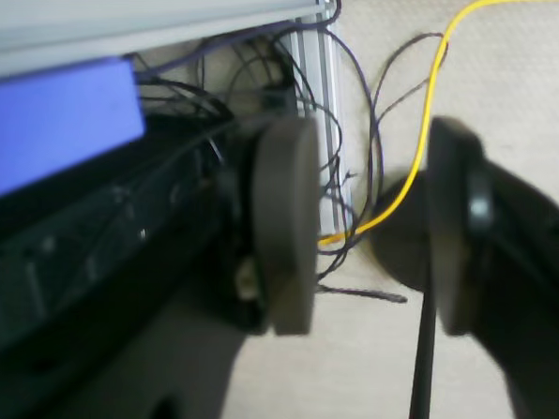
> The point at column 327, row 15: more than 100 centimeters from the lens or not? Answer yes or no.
No
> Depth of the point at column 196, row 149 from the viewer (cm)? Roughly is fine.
80 centimeters
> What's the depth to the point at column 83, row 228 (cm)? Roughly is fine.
59 centimeters
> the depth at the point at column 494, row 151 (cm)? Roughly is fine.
76 centimeters
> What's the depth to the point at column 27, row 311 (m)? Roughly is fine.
0.52 meters
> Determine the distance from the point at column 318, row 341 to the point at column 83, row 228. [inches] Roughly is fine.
22 inches
